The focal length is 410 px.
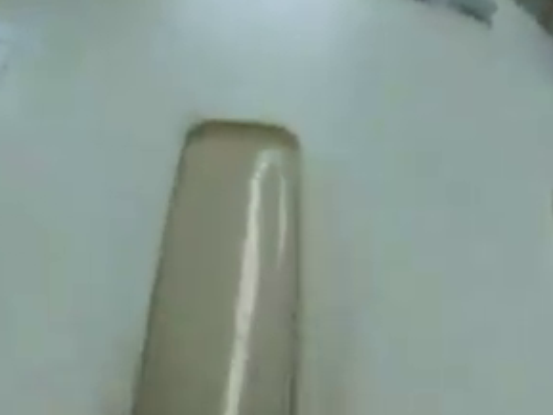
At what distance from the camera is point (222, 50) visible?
24.6 cm

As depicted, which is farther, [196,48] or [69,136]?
[196,48]

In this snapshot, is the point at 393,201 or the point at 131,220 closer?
the point at 131,220

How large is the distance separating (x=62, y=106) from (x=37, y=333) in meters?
0.135

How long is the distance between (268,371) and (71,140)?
0.148 metres

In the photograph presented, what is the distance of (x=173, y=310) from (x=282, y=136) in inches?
3.97

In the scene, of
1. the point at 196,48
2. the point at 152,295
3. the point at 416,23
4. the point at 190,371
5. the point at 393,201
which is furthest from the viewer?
the point at 416,23

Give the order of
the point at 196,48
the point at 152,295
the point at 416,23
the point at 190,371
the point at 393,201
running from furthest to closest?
the point at 416,23
the point at 196,48
the point at 393,201
the point at 152,295
the point at 190,371

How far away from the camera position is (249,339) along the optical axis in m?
0.124

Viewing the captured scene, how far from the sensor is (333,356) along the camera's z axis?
0.135 metres

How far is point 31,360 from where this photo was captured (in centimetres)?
11.6

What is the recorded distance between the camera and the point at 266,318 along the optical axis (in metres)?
0.130

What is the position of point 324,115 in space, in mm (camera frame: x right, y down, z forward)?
(27, -50, 214)

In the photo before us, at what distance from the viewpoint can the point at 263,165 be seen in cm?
17.9

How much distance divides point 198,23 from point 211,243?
0.193m

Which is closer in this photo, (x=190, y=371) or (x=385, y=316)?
(x=190, y=371)

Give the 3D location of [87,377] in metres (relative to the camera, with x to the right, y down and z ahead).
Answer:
(-0.064, 0.058, 0.117)

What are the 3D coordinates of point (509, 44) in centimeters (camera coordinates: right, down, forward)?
(25.6, -18.2, 35.3)

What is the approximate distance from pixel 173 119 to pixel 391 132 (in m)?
0.117

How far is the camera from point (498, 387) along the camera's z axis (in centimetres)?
13.5

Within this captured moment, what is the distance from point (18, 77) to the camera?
216mm

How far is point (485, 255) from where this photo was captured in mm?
174

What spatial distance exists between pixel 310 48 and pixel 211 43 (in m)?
0.066
